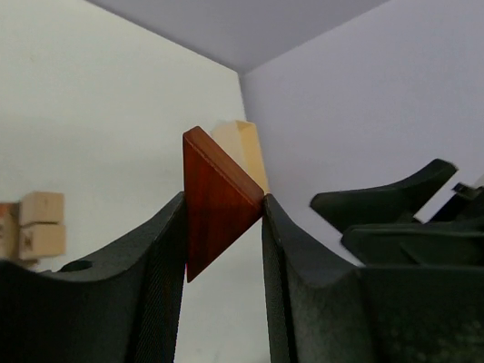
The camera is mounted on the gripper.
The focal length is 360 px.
If the tan cube at x=42, y=207 stays put, which way does the reddish-brown wedge go to reach it, right or left?
(a) right
(b) left
b
In comparison to the tan cube at x=42, y=207, how is the reddish-brown wedge placed relative to the camera: farther or closer?
(a) closer
(b) farther
a
Does the width of the tan cube at x=42, y=207 exceed 2.1 inches?
(a) Yes
(b) No
b
